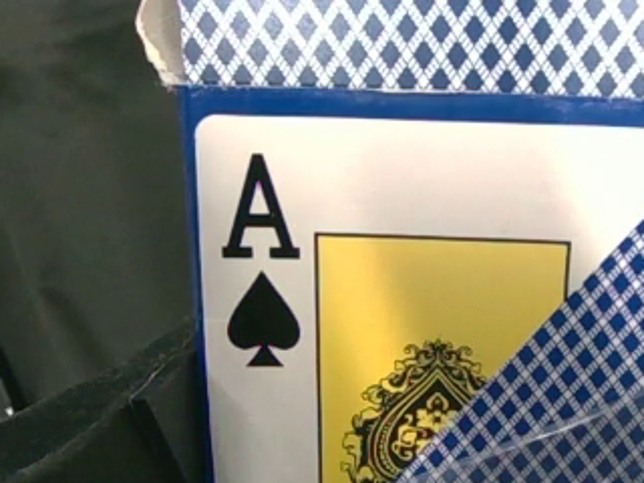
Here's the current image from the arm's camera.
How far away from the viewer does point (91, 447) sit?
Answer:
9.4 cm
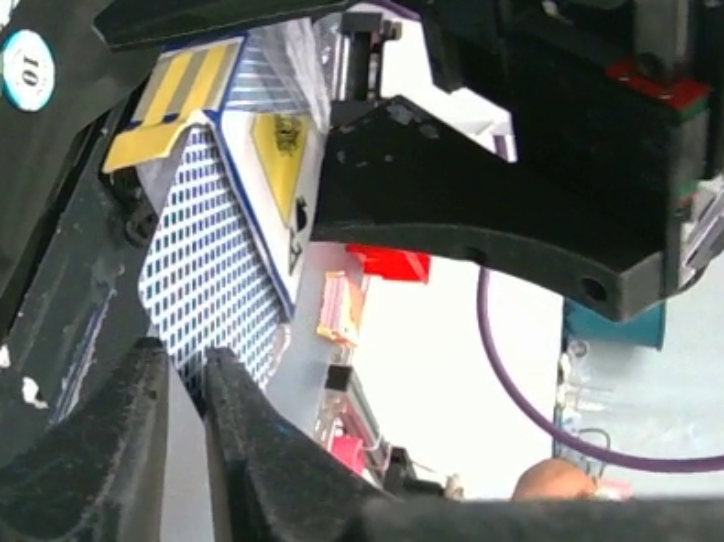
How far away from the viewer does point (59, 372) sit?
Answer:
42.5 cm
